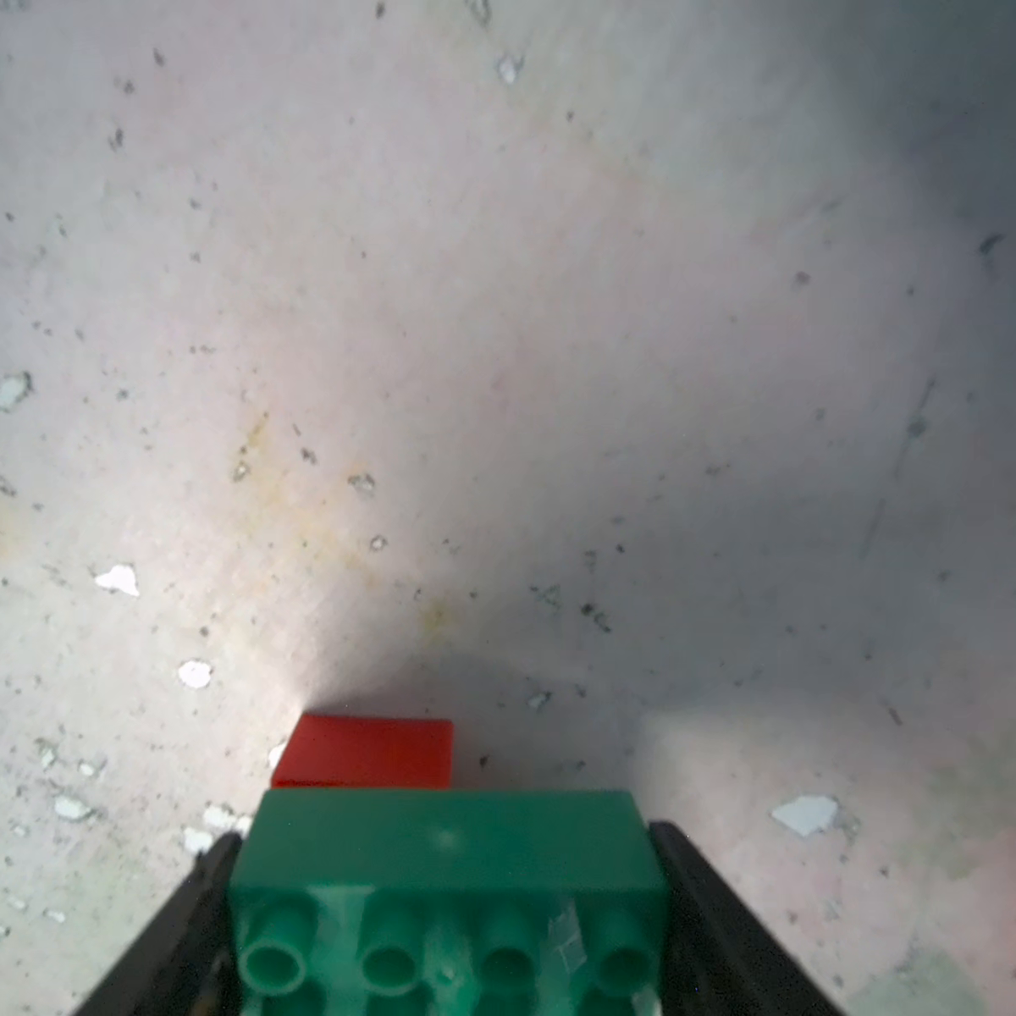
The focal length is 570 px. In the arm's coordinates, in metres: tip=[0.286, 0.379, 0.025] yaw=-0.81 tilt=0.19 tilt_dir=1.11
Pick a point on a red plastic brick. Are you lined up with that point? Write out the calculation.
Red plastic brick: pixel (367, 752)
Spot straight below the gripper: (435, 848)
Gap right in the picture ≈ -0.013 m
Gap up in the picture ≈ 0.011 m
Picture right, in the arm's axes = (cos(yaw), sin(yaw)) = (cos(-0.81), sin(-0.81)) = (0.689, -0.724)
Picture up, in the arm's axes = (-sin(yaw), cos(yaw)) = (0.724, 0.689)
Move = gap right × picture right + gap up × picture up = -0.013 × (0.689, -0.724) + 0.011 × (0.724, 0.689) = (-0.001, 0.017) m
Goal = tip + move = (0.286, 0.379) + (-0.001, 0.017) = (0.285, 0.396) m
Length of the move = √((-0.001)² + 0.017²) = 0.017 m
Lined up (within 0.02 m)? 0.017 < 0.02, so yes
